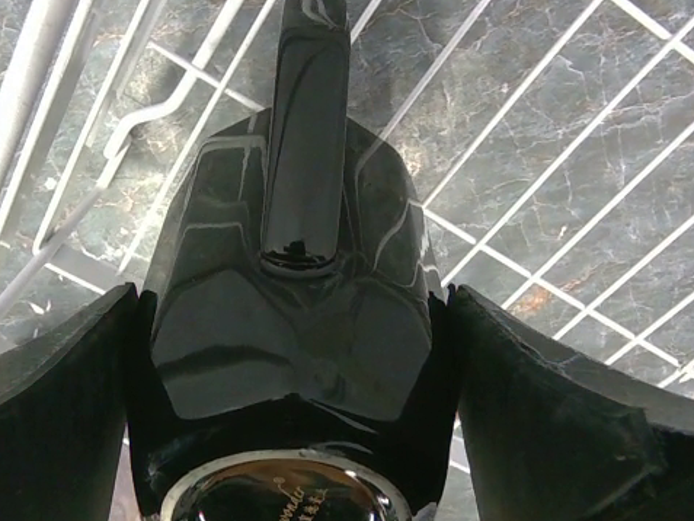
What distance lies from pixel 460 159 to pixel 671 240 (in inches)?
4.06

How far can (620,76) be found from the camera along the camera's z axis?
0.725 feet

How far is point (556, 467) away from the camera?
90mm

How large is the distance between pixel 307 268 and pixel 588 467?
55mm

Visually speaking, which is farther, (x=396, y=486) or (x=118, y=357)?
(x=118, y=357)

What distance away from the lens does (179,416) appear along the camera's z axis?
0.094 m

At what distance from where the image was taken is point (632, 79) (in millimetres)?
222

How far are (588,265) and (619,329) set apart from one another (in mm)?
43

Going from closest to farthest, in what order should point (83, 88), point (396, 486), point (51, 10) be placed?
point (51, 10)
point (396, 486)
point (83, 88)

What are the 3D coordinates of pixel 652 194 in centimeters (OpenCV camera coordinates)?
(12.8, -2.8, 24.8)

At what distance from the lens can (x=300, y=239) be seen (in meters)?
0.104

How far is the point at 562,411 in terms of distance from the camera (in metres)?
0.088

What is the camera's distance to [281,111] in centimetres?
11.1

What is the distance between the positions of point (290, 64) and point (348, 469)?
7.8cm

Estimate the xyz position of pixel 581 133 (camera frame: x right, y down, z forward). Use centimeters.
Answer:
(9.3, -5.1, 23.3)

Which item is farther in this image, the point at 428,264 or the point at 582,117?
the point at 582,117

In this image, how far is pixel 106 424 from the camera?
114mm

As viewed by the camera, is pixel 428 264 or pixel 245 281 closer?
pixel 245 281

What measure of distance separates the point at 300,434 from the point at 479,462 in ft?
0.169

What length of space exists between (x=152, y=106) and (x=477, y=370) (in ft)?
0.558

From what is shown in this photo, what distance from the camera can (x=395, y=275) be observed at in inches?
4.49

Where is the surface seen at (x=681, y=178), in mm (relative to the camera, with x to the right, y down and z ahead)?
(138, -34, 244)

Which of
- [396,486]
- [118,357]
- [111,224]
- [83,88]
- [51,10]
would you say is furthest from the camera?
[111,224]
